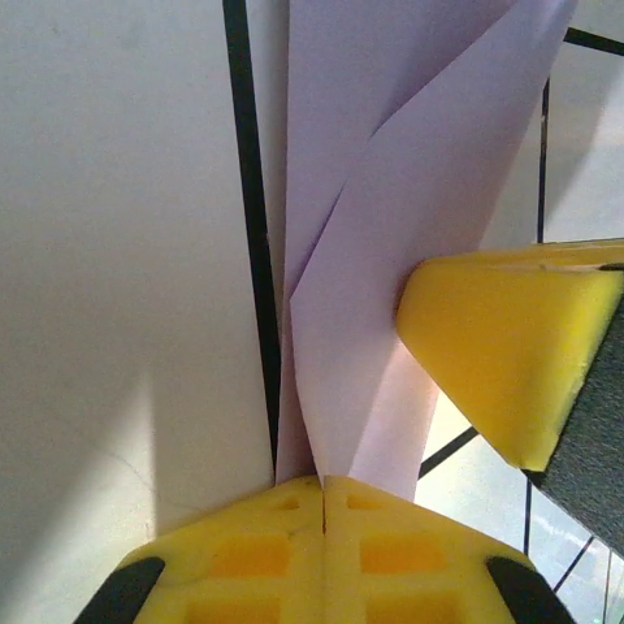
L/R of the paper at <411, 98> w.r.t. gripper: right
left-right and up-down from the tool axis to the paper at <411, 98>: right 0.018 metres; up 0.066 metres
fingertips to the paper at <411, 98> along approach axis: 0.037 metres
